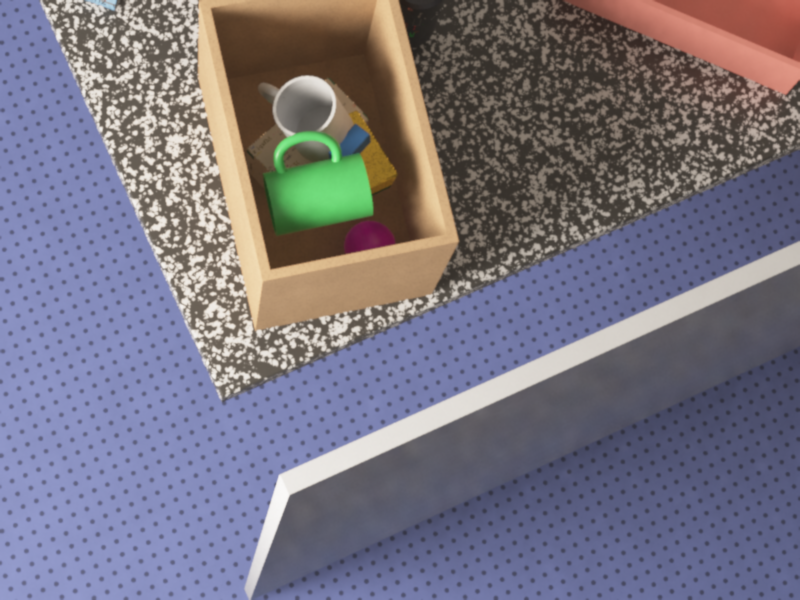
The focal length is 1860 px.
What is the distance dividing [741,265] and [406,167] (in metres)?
1.186

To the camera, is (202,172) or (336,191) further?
(202,172)

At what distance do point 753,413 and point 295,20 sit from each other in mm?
1315

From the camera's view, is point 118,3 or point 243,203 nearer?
point 243,203

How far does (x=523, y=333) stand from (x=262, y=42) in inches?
42.57

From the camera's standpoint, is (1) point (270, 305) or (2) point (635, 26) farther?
(2) point (635, 26)

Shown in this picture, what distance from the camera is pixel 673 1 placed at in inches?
85.73

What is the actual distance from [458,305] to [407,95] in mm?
1094

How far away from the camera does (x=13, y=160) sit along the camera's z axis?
2.955m

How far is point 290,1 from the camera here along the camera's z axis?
1.916 meters

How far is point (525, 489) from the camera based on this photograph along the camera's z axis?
2.919 m

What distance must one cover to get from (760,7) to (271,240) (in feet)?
2.118

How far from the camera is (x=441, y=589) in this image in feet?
9.406

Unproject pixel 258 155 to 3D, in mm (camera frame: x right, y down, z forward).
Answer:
(-153, -156, 2002)

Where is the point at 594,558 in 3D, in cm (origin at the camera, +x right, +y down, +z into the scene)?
(30.4, 40.4, 290.4)

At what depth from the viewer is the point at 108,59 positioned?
6.852 feet

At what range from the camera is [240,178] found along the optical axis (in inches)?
72.56

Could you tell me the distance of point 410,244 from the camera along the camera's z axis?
1846 millimetres

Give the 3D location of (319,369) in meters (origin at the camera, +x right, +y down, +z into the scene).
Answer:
(-0.127, 0.110, 2.929)

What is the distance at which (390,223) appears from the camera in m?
2.076

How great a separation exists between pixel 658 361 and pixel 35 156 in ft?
4.147
